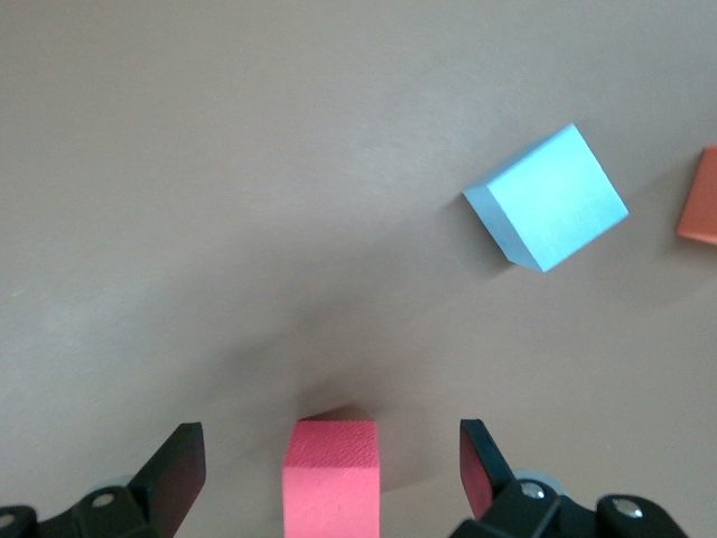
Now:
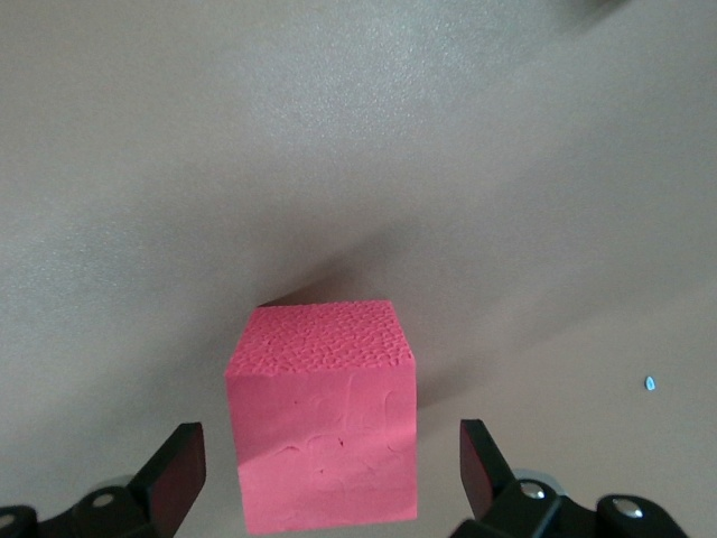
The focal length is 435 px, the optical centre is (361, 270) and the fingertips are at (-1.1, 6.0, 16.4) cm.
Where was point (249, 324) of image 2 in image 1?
[293, 433]
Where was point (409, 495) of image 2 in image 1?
out of view
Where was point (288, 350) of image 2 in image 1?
[315, 453]
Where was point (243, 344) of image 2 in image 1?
[291, 448]
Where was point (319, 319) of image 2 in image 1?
[333, 433]
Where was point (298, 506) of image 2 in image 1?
out of view
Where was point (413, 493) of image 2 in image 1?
out of view
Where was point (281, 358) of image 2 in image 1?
[311, 458]
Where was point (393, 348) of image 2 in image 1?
[370, 456]
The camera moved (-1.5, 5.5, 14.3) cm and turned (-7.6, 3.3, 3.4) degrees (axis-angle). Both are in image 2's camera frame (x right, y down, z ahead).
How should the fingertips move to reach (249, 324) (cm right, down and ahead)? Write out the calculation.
In image 1: (293, 433)
Lens distortion: small
Without the rotation = (293, 433) rotated by (7.6, -3.3, -3.4) degrees = (278, 376)
Disparity in y = 376 - 324 = 52 px
Pixels from centre = 376 - 270 = 106 px
Depth = (focal length * move down - pixels from centre * move ahead) / disparity = (435 * 5.5 - 106 * 14.3) / 52 = (2392.5 - 1515.8) / 52 = 876.7 / 52 = 16.9 cm
Right of the camera = (x - centre x) * depth / focal length = (249 - 361) * 16.9 / 435 = -4.4 cm
Down from the camera = (y - centre y) * depth / focal length = (324 - 270) * 16.9 / 435 = 2.1 cm
Offset = (right, down, depth) - fingertips = (-4.4, 2.1, 16.9) - (-1.1, 6.0, 16.4) = (-3.3, -3.9, 0.5) cm
Between the fingers? no
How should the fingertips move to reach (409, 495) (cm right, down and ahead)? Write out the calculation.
In image 1: out of view, so can't triangulate
Estimated depth ≈ 15.0 cm
Right of the camera = (x - centre x) * depth / focal length = (409 - 361) * 15.0 / 435 = 1.7 cm
Down from the camera = (y - centre y) * depth / focal length = (495 - 270) * 15.0 / 435 = 7.8 cm
Offset = (right, down, depth) - fingertips = (1.7, 7.8, 15.0) - (-1.1, 6.0, 16.4) = (2.8, 1.8, -1.4) cm
Between the fingers? maybe
